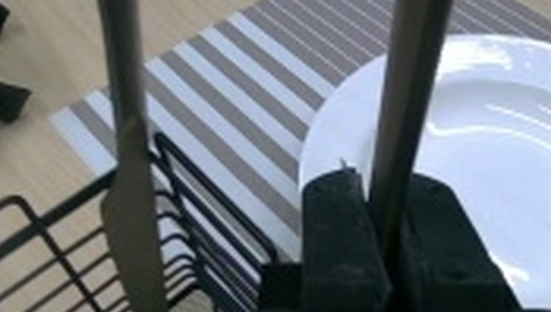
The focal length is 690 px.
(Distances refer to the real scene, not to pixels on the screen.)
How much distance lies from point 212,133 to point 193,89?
0.135 ft

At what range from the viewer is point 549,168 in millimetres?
374

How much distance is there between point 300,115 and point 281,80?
3.3cm

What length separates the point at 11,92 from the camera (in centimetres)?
42.0

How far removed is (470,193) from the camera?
368 millimetres

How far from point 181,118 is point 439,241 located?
358mm

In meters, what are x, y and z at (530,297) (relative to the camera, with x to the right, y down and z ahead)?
(0.125, 0.069, 0.326)

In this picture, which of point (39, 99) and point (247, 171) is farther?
point (39, 99)

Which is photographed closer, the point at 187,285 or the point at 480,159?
the point at 187,285

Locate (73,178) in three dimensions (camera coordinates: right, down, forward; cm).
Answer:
(-11.7, 1.3, 40.7)

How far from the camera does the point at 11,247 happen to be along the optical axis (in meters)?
0.225

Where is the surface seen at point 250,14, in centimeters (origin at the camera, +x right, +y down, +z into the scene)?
(-1.7, -9.9, 48.7)

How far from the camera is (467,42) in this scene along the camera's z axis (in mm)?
404

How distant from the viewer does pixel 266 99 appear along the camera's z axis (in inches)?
17.14

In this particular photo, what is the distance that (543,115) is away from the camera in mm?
387

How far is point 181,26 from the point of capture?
19.08 inches

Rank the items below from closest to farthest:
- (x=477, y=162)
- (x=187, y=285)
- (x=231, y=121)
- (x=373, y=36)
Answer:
(x=187, y=285) → (x=477, y=162) → (x=231, y=121) → (x=373, y=36)

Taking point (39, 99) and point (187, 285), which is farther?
point (39, 99)

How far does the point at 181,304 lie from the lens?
34.8cm

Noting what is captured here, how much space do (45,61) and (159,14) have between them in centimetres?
8.4

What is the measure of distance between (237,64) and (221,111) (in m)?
0.043

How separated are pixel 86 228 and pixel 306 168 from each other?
128mm

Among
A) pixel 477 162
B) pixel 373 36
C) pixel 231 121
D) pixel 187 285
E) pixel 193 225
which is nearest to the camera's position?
pixel 193 225
